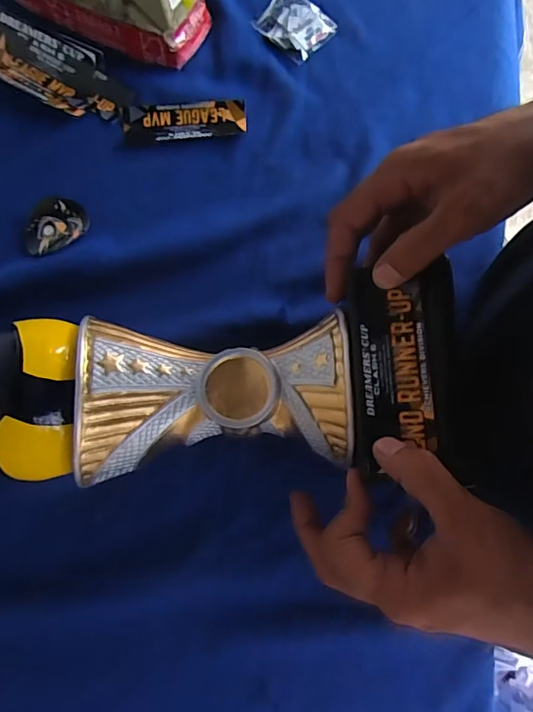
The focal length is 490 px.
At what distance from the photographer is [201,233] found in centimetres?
46.5

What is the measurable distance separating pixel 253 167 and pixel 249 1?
0.193 m

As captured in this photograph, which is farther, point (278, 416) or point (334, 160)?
point (334, 160)

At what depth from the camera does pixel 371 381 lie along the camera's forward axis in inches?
11.79

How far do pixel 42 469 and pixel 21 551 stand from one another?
0.095 metres

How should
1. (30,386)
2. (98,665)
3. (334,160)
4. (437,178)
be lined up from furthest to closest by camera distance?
(334,160) → (98,665) → (30,386) → (437,178)

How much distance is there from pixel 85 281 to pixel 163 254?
0.076m

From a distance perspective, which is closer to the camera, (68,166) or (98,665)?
(98,665)

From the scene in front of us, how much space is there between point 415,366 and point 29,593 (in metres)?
0.355

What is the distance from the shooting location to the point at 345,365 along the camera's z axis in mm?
318

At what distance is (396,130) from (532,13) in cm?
160.0

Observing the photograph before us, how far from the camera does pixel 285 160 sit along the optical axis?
1.587 ft

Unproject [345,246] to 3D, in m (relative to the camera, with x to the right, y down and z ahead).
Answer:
(0.052, -0.072, 0.316)

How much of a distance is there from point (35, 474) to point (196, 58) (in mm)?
433

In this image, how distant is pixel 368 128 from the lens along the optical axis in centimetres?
48.6

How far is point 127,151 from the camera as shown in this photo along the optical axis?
0.491m

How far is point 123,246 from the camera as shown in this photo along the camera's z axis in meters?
0.465

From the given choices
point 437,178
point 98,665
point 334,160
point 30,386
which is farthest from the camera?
point 334,160

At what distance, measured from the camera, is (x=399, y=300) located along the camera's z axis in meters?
0.307

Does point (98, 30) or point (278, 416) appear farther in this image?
point (98, 30)

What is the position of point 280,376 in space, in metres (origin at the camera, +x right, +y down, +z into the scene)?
(0.010, 0.014, 0.343)

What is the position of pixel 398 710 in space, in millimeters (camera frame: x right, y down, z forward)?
(105, 282, 387)

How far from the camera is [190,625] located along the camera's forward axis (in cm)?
40.1
